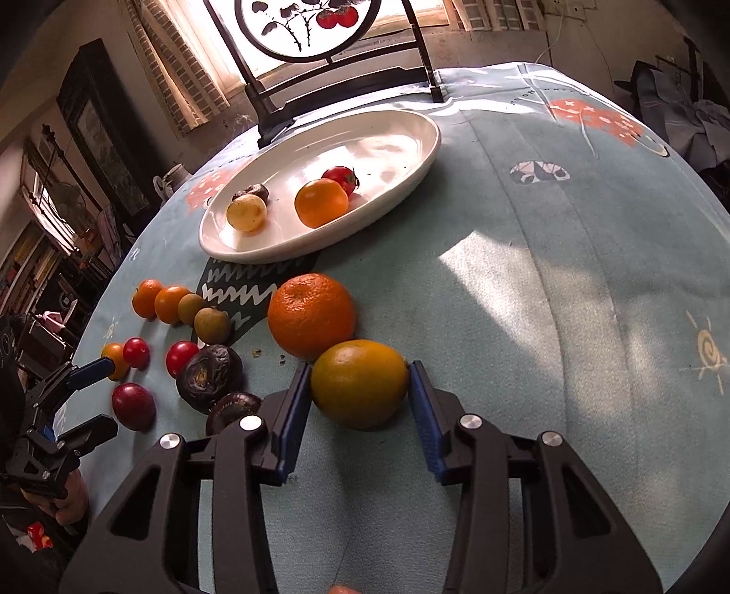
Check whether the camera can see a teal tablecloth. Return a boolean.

True

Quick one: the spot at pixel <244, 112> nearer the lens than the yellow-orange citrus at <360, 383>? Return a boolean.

False

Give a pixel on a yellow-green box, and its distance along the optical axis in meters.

This photo doesn't show any yellow-green box.

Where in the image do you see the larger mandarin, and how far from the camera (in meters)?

<311, 315>, 0.129 m

